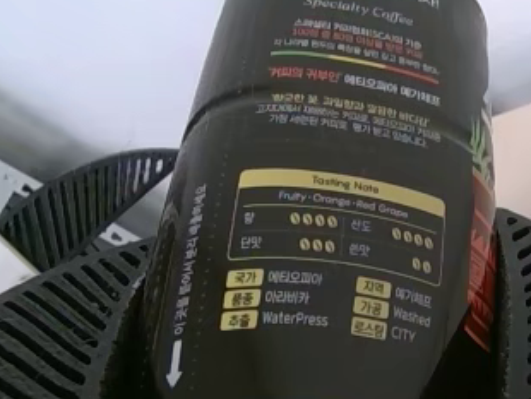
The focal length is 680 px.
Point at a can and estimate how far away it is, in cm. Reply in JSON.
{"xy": [317, 381], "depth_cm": 8.5}
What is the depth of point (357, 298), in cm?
9.1
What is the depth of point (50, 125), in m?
1.100
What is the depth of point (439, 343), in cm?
9.3
